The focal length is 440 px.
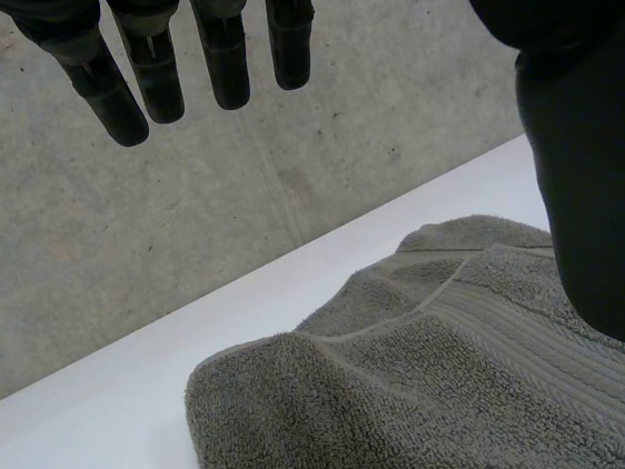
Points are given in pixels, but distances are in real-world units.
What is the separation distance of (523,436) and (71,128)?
1.979ft

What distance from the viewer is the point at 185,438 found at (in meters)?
0.318

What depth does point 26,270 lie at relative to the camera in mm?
569

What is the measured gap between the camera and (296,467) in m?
0.221

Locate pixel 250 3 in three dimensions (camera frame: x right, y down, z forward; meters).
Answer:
(-0.089, -0.331, 0.630)

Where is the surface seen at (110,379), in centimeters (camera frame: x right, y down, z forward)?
(-23.1, 16.6, 48.6)

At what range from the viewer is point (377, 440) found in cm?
21.0

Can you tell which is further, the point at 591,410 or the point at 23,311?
the point at 23,311

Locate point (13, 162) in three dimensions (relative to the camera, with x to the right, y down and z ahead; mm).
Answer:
(-384, -92, 549)

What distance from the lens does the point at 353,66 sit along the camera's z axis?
70.0cm

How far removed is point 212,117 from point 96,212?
21.2cm

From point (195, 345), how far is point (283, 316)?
0.354 feet

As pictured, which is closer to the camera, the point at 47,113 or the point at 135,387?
the point at 135,387

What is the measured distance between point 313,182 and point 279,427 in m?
0.490

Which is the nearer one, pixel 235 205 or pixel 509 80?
pixel 235 205

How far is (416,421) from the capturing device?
213 mm

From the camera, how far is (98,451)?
1.147 ft

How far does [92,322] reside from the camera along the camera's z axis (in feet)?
1.988

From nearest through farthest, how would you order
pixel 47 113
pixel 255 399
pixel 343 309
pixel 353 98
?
pixel 255 399
pixel 343 309
pixel 47 113
pixel 353 98

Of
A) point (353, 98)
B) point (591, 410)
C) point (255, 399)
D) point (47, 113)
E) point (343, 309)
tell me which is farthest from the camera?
point (353, 98)

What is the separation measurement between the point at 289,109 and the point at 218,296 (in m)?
0.301

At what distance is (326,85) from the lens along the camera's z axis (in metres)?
0.688

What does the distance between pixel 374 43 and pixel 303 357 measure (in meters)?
0.580
